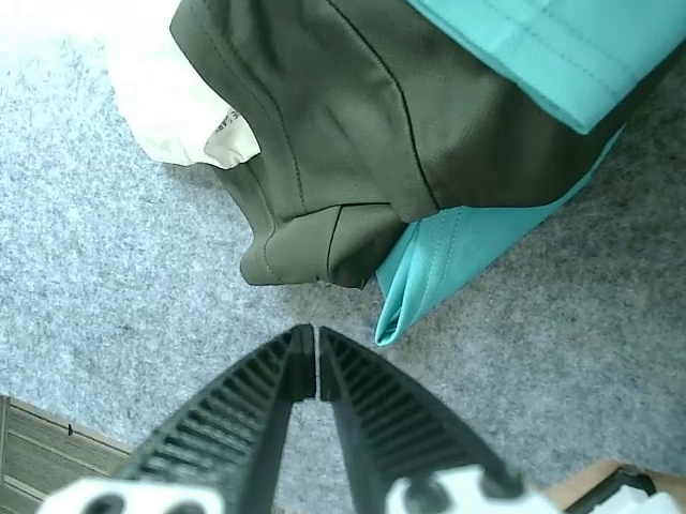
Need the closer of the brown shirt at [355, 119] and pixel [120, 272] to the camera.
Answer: The brown shirt at [355, 119], it seems.
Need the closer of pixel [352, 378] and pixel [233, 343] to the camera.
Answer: Pixel [352, 378], it seems.
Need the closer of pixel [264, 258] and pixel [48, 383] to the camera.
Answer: Pixel [264, 258], it seems.
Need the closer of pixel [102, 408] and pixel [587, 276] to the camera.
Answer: Pixel [587, 276], it seems.
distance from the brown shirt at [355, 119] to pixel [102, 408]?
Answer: Looks like 0.221 m.
